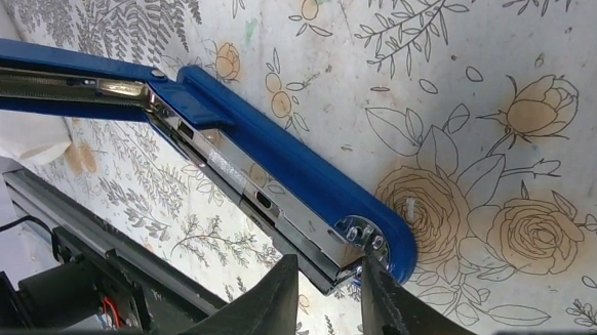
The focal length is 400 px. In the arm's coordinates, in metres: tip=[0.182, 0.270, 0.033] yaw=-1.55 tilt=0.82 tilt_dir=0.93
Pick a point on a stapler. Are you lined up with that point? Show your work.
Stapler: at (324, 220)
Going straight down, the gripper lands at: (330, 265)
Gap right in the image ≈ -0.008 m
Gap up in the image ≈ 0.014 m
Image right, in the arm's axes = (cos(yaw), sin(yaw)) = (cos(-1.55), sin(-1.55)) = (0.021, -1.000)
Image up, in the arm's axes = (-sin(yaw), cos(yaw)) = (1.000, 0.021)
Move = gap right × image right + gap up × image up = -0.008 × (0.021, -1.000) + 0.014 × (1.000, 0.021) = (0.014, 0.008) m
New position = tip + move = (0.182, 0.270) + (0.014, 0.008) = (0.196, 0.278) m
Distance to move = √(0.014² + 0.008²) = 0.016 m
Lined up (within 0.02 m)? 0.016 < 0.02, so yes
